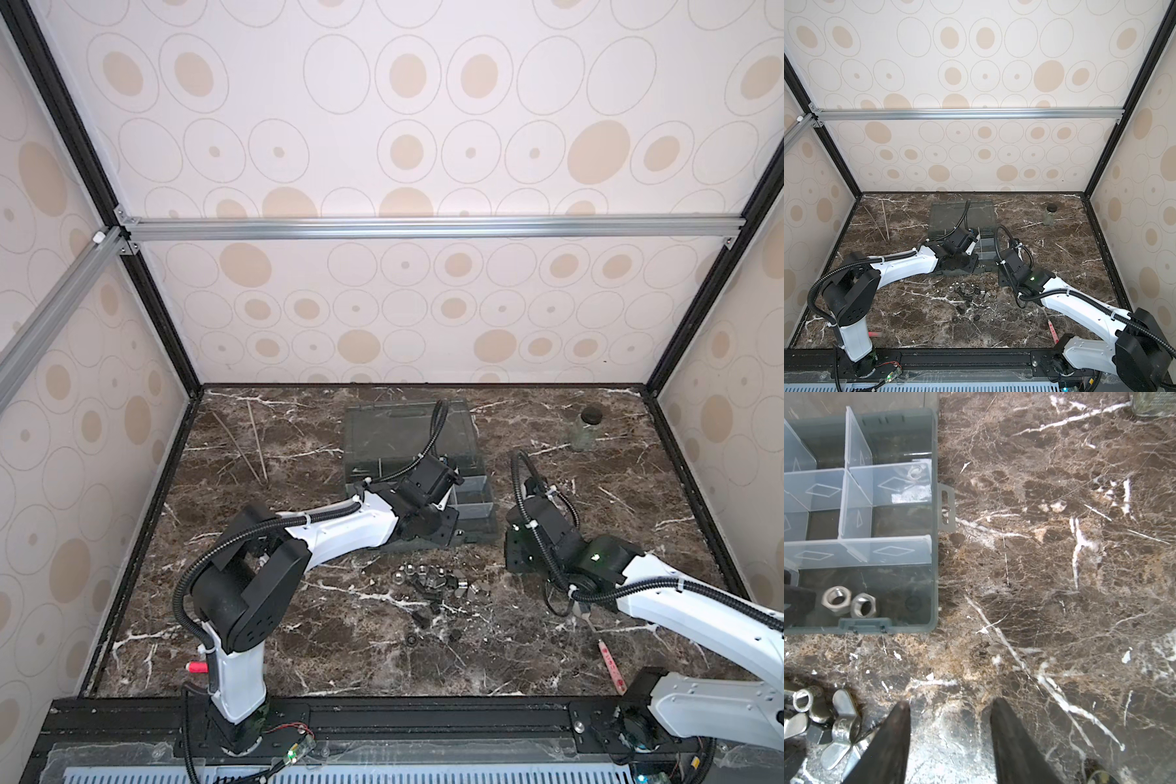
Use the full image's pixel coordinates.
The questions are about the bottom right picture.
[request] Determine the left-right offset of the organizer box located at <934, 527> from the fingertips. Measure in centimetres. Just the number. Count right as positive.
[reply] -1.2
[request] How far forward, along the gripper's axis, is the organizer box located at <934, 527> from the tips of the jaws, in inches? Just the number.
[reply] 4.7
